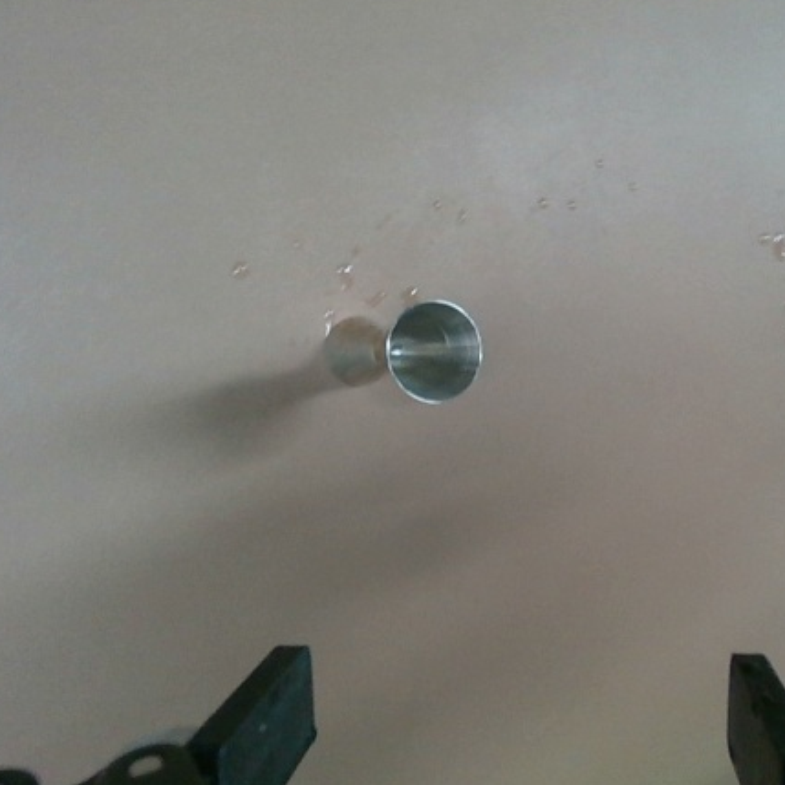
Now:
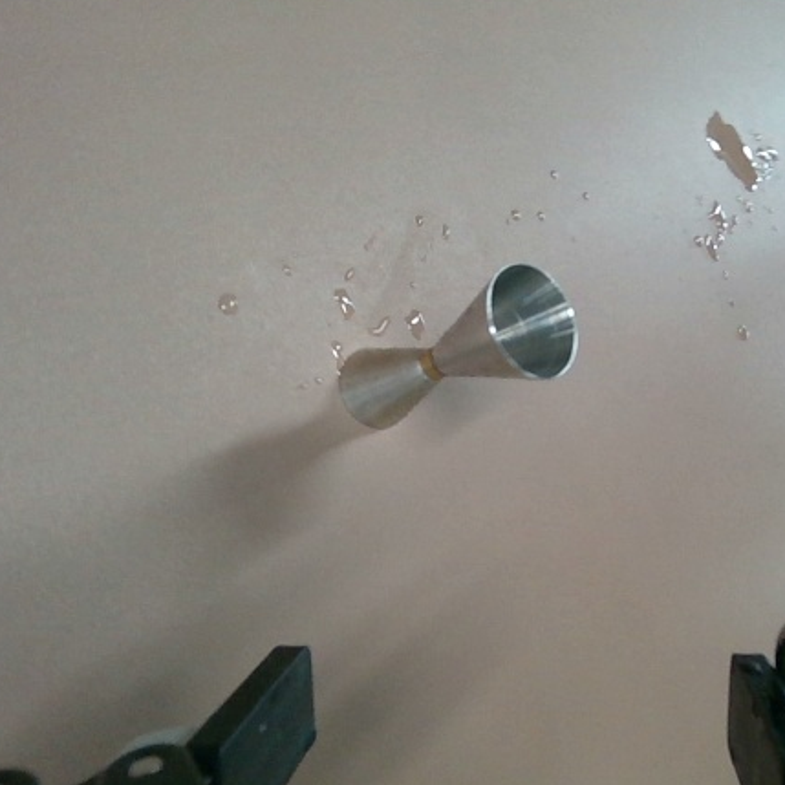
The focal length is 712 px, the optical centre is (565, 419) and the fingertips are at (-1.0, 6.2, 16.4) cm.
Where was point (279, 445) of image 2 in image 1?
[261, 389]
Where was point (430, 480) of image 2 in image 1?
[396, 435]
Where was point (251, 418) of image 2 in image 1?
[241, 363]
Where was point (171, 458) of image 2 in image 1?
[167, 389]
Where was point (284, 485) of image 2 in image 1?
[261, 421]
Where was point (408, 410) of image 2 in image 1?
[377, 378]
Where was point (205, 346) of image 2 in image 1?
[210, 305]
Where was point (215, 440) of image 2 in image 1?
[207, 379]
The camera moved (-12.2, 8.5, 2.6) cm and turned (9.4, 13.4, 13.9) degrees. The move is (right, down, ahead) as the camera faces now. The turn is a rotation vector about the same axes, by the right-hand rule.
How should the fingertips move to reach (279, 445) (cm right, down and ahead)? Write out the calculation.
Match in image 1: (261, 389)
Lens distortion: small
Corrected for the turn = (261, 389) rotated by (-9.4, -13.4, -13.9) degrees = (49, 619)
Disparity in x = 49 - 279 = -230 px
Pixels from centre = 49 - 565 = -516 px
Depth = (focal length · move right - pixels from centre · move ahead) / disparity = (712 · (-12.2) - (-516) · 2.6) / (-230) = (-8686.4 - (-1341.6)) / (-230) = -7344.8 / (-230) = 31.9 cm
Right of the camera = (x - centre x) · depth / focal length = (279 - 565) · 31.9 / 712 = -12.8 cm
Down from the camera = (y - centre y) · depth / focal length = (445 - 419) · 31.9 / 712 = 1.2 cm
Offset = (right, down, depth) - fingertips = (-12.8, 1.2, 31.9) - (-1.0, 6.2, 16.4) = (-11.8, -5.0, 15.5) cm
If I closed now, would that point be between the fingertips? no
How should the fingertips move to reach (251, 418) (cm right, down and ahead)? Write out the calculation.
Match in image 1: (241, 363)
Lens distortion: small
Corrected for the turn = (241, 363) rotated by (-9.4, -13.4, -13.9) degrees = (18, 595)
Disparity in x = 18 - 251 = -233 px
Pixels from centre = 18 - 565 = -547 px
Depth = (focal length · move right - pixels from centre · move ahead) / disparity = (712 · (-12.2) - (-547) · 2.6) / (-233) = (-8686.4 - (-1422.2)) / (-233) = -7264.2 / (-233) = 31.2 cm
Right of the camera ≈ -13.9 cm
Down from the camera ≈ -0.1 cm
Offset = (right, down, depth) - fingertips = (-13.9, -0.1, 31.2) - (-1.0, 6.2, 16.4) = (-12.9, -6.3, 14.8) cm
If I closed now, would that point be between the fingertips? no
